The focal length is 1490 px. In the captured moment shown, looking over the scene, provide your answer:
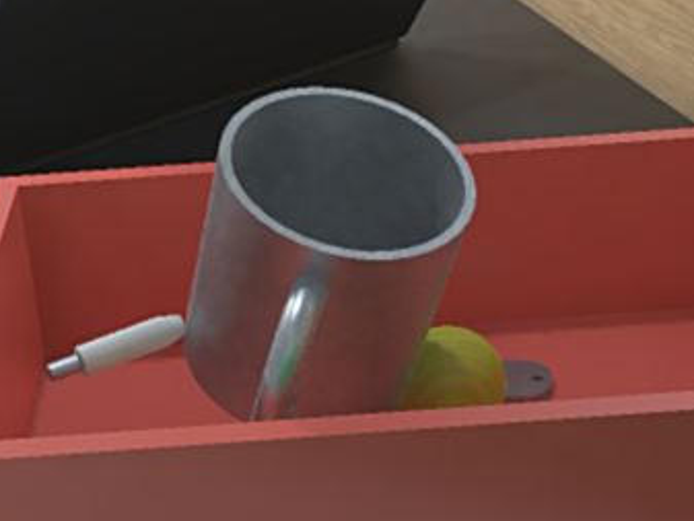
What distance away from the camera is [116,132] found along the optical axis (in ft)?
2.63

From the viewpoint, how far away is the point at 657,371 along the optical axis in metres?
0.55

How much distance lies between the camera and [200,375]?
46.8 centimetres

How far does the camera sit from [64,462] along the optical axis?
15.15 inches

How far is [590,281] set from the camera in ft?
1.93

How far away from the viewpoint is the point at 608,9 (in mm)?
1124

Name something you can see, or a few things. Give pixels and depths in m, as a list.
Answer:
- plug (118, 349): 0.466 m
- mug (357, 299): 0.423 m

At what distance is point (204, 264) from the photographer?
0.45m
